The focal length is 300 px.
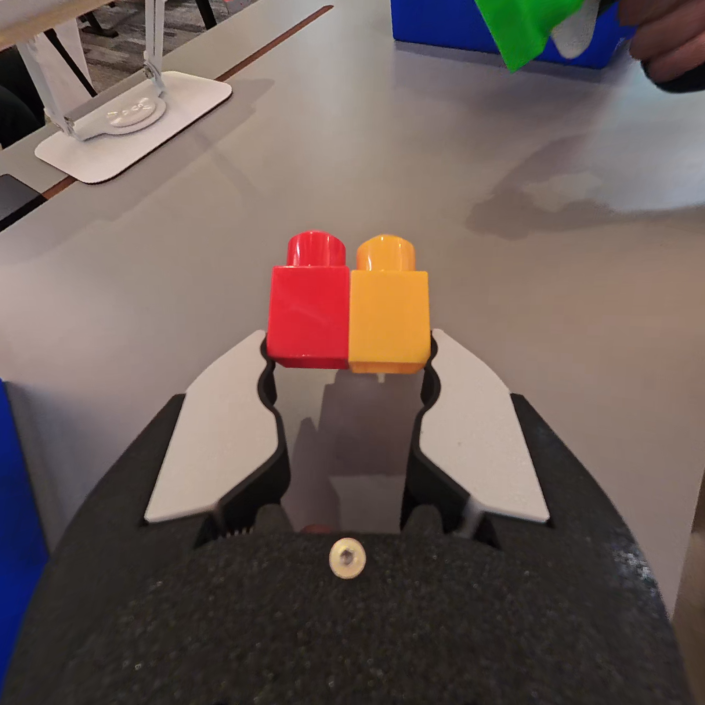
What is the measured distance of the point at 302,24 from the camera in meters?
0.473

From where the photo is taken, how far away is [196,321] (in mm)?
224

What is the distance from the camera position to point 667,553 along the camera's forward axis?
0.132 meters

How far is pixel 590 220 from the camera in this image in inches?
8.80

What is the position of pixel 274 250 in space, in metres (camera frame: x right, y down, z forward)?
(-0.066, -0.086, 0.249)

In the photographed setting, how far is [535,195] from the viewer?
242 millimetres

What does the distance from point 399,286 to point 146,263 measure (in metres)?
0.252

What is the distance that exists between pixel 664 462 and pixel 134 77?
750 mm

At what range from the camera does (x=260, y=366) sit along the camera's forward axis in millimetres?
101

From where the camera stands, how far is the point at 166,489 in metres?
0.063

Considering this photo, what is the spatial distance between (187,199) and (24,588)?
0.308 metres

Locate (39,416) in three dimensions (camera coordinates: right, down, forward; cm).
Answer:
(-21.4, 4.4, 20.2)

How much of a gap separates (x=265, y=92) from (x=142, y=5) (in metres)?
4.796

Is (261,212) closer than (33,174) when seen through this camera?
Yes

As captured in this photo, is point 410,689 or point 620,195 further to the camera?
point 620,195

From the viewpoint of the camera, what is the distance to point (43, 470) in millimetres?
184

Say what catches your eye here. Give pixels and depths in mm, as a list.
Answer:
- green block (524, 28): 162 mm
- red block (308, 314): 115 mm
- orange block (388, 318): 114 mm
- grey table (381, 152): 293 mm
- blue bin (438, 26): 366 mm

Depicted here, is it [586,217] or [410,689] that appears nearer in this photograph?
[410,689]
